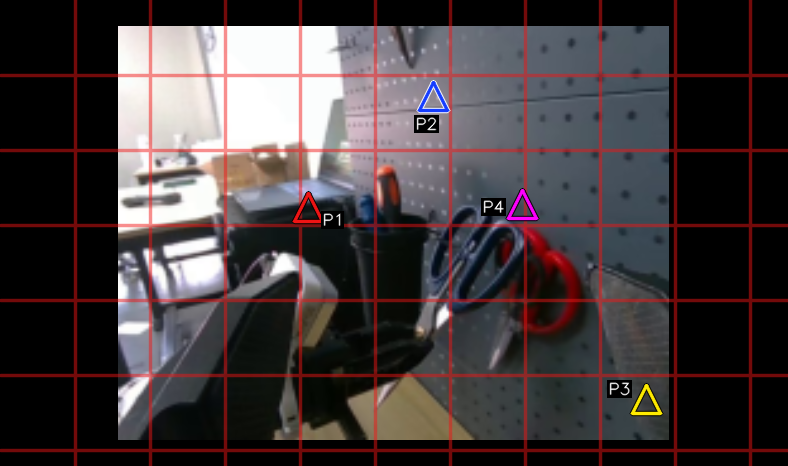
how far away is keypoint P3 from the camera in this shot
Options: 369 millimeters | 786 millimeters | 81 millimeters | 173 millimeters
81 millimeters
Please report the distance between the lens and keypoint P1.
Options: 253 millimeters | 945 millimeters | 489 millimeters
945 millimeters
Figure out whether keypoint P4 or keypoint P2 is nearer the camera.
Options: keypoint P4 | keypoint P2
keypoint P4
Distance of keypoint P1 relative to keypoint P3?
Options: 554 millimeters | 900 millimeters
900 millimeters
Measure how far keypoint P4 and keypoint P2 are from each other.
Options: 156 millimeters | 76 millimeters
156 millimeters
